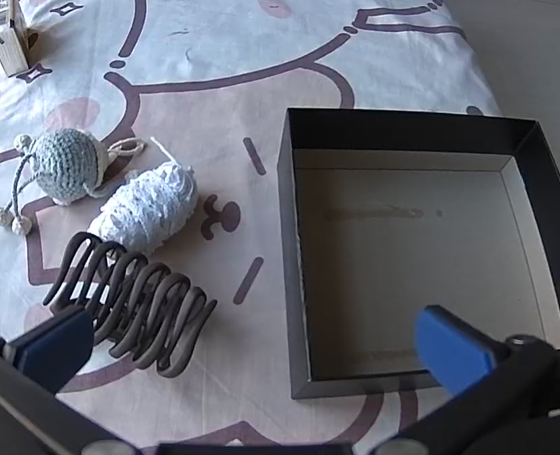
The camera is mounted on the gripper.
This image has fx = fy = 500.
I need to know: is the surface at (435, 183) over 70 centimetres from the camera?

no

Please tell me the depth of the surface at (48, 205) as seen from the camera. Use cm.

Depth: 34.8 centimetres.

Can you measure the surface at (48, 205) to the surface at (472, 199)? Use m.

Close to 0.330 metres.

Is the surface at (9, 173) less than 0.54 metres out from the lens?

yes

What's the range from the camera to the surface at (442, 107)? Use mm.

Roughly 431 millimetres.

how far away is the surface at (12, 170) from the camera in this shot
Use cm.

I'd say 36.0 centimetres.

